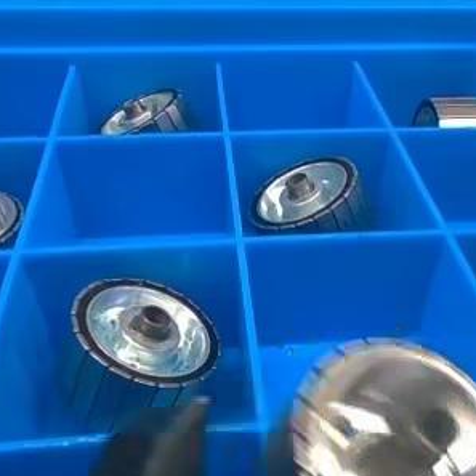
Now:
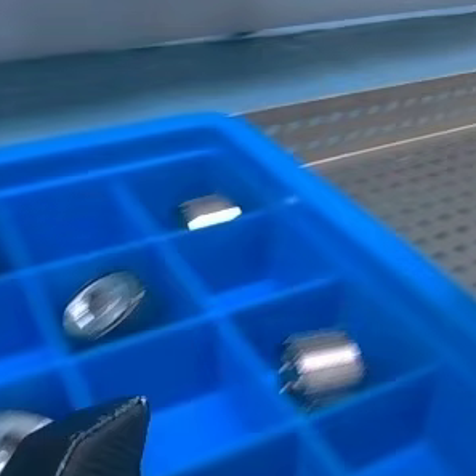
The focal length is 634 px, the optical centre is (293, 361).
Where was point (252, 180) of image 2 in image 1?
out of view
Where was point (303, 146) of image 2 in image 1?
out of view
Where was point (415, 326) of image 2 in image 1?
out of view
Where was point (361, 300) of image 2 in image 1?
out of view
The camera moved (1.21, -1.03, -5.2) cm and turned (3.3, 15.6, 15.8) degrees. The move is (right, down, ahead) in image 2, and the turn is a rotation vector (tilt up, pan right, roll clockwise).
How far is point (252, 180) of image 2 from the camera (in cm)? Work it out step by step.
Match in image 1: out of view, so can't triangulate
Depth ≈ 26.8 cm
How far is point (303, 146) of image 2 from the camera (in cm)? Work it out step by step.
Match in image 1: out of view, so can't triangulate
Depth ≈ 39.0 cm
